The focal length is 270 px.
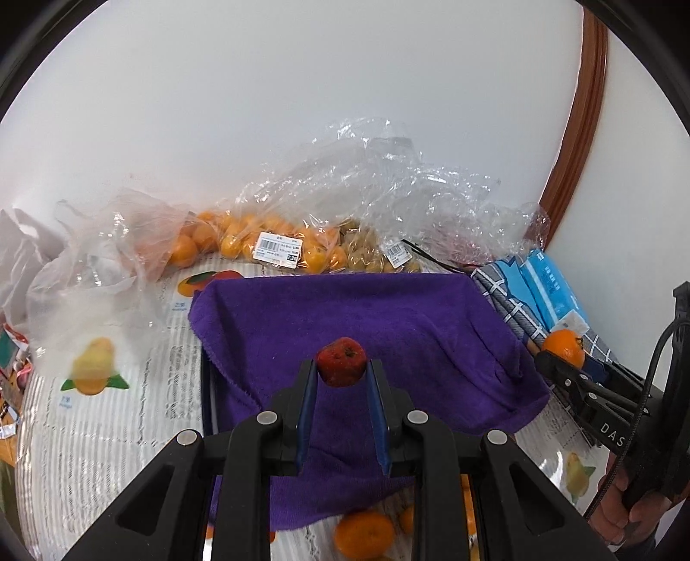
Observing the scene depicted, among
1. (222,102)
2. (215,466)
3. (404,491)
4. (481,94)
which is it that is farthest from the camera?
(481,94)

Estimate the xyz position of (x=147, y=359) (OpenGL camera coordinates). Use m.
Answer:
(-0.180, -0.056, -0.195)

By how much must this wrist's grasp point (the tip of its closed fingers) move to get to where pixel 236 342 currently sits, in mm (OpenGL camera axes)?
(-94, -3, -93)

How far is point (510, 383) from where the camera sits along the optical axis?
0.25 meters

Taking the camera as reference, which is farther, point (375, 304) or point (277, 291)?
point (375, 304)

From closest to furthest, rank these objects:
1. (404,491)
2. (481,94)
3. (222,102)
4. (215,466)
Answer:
(215,466) < (404,491) < (222,102) < (481,94)

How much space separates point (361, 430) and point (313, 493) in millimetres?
75

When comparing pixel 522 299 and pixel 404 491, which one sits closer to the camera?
pixel 404 491

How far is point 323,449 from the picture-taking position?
17.6 centimetres

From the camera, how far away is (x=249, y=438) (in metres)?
0.06

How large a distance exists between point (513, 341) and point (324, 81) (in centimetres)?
41.7

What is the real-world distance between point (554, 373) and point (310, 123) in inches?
15.69

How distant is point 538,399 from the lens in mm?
207

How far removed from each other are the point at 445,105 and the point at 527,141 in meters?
0.24

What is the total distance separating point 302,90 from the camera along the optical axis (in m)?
0.28

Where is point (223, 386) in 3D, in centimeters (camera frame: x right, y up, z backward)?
(-9.4, -6.9, -18.9)

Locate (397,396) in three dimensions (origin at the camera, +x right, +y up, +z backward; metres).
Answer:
(0.020, -0.034, -0.089)

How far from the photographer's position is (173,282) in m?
0.27

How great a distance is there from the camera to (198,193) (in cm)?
32.6

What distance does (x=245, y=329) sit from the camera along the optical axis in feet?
0.79

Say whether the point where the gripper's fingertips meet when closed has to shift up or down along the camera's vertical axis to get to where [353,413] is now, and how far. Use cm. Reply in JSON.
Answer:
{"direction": "down", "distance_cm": 5.9}

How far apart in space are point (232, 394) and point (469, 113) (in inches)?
20.93

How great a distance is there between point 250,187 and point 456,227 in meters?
0.34

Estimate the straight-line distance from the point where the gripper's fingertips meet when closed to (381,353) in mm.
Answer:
135

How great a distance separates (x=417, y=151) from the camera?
0.38 m

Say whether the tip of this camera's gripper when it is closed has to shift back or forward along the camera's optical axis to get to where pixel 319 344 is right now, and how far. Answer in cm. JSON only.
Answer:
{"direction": "forward", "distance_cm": 12.2}

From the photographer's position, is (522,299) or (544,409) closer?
(544,409)
